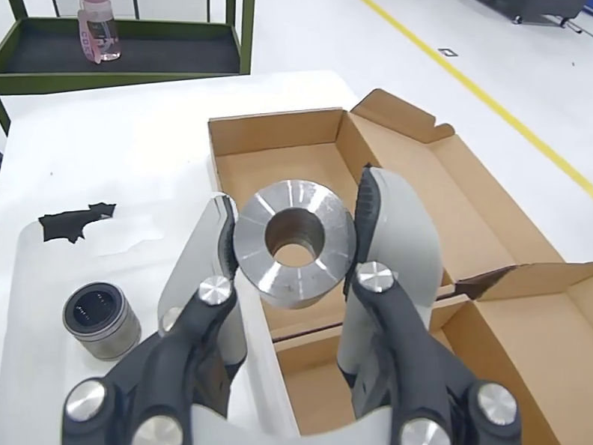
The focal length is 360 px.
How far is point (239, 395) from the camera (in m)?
0.339
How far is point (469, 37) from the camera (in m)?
2.614
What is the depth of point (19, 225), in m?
0.429
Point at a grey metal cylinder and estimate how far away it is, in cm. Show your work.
Pixel: (305, 213)
Endpoints: (256, 192), (333, 287)
Size in pixels = sqrt((333 - 256)^2 + (287 - 192)^2) = 122 px
True size: about 3.9 cm
Depth = focal length * true size / size in pixels = 360 * 3.9 / 122 = 11.5 cm
